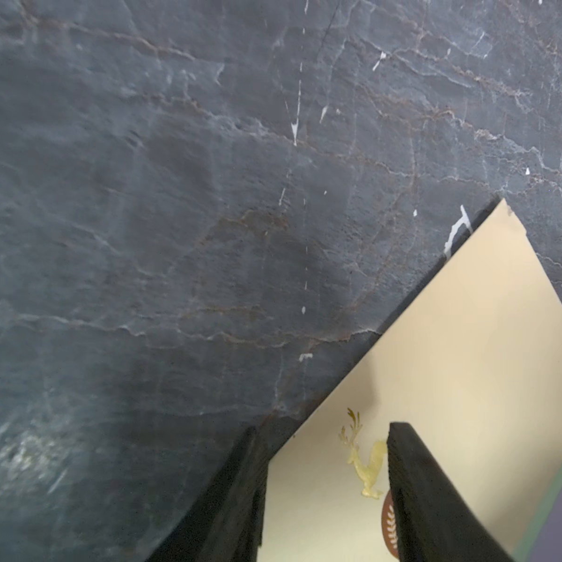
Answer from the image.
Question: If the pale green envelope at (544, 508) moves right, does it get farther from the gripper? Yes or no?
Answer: Yes.

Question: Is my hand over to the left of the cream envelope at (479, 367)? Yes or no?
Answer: Yes.

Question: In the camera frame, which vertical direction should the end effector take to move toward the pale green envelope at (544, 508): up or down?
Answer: down

